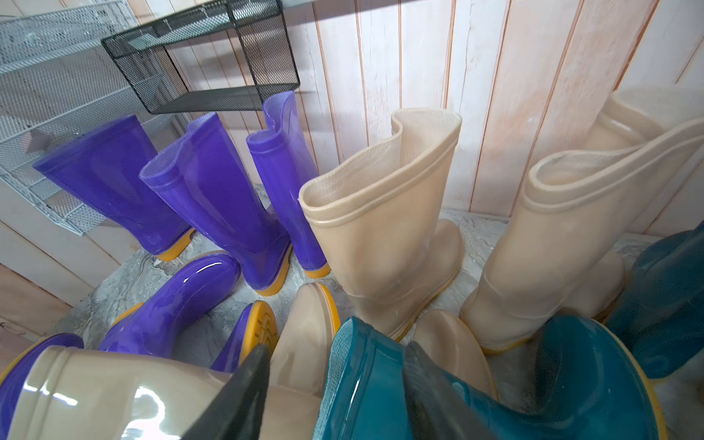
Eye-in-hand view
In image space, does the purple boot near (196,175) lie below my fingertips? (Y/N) N
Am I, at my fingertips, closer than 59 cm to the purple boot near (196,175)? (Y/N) Y
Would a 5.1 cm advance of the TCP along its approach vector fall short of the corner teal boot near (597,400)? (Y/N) Y
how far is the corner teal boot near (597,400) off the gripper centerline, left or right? right 22.5 cm
